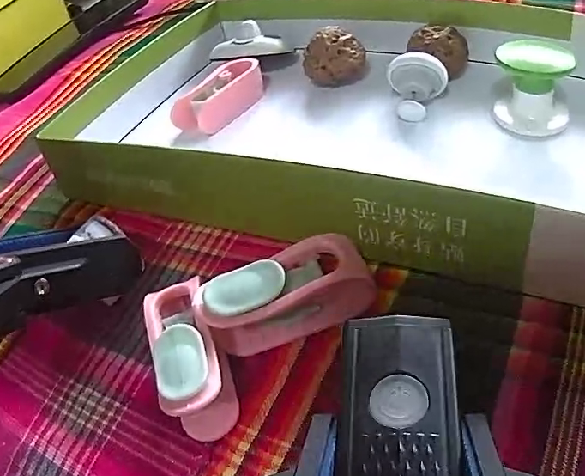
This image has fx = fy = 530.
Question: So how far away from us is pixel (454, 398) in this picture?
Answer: About 10.6cm.

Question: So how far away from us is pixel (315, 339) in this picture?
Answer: About 15.0cm.

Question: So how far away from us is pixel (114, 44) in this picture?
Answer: About 39.2cm.

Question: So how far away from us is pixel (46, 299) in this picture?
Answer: About 14.3cm.

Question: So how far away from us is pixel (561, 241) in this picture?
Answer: About 12.3cm.

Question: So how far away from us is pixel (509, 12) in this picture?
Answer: About 22.0cm.

